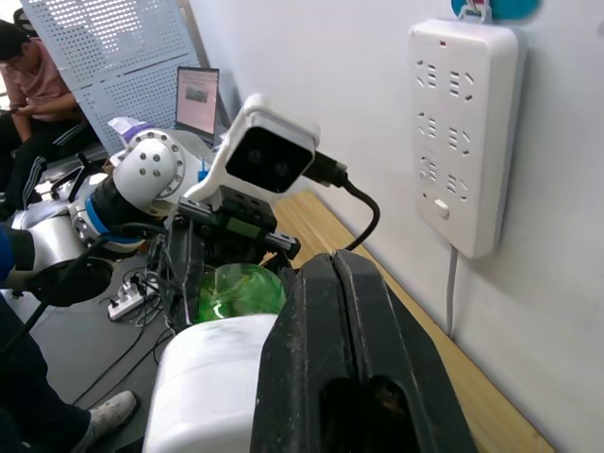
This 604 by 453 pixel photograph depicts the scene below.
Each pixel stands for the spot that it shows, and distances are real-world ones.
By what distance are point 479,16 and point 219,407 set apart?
25.1 centimetres

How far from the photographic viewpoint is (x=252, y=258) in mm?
231

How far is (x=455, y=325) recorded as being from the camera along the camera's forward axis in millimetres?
443

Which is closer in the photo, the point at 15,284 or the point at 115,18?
the point at 15,284

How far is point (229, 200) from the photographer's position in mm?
215

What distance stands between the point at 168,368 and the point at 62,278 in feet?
0.889

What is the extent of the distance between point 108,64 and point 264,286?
1.339 meters

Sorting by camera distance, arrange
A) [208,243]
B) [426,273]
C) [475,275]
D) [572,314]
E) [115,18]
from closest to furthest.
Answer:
1. [208,243]
2. [572,314]
3. [475,275]
4. [426,273]
5. [115,18]

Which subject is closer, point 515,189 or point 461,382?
point 515,189

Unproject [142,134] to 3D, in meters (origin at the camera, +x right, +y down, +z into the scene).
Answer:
(-0.128, -0.074, 0.300)

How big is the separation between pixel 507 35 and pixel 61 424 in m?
1.228

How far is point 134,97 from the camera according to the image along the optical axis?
51.27 inches

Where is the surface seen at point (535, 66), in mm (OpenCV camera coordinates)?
(146, -99, 226)

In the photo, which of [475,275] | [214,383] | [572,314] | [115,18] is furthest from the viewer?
[115,18]

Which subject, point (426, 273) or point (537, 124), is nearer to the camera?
point (537, 124)

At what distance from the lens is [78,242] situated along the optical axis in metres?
0.326

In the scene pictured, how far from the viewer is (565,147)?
230 mm

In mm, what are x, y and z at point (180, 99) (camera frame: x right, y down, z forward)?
(-404, -425, 1246)

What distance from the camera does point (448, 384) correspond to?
0.061 m

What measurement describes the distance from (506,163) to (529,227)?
6.5 cm

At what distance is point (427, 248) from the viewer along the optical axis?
43.4 cm

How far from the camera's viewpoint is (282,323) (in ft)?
0.229

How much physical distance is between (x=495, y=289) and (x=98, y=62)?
4.438 feet
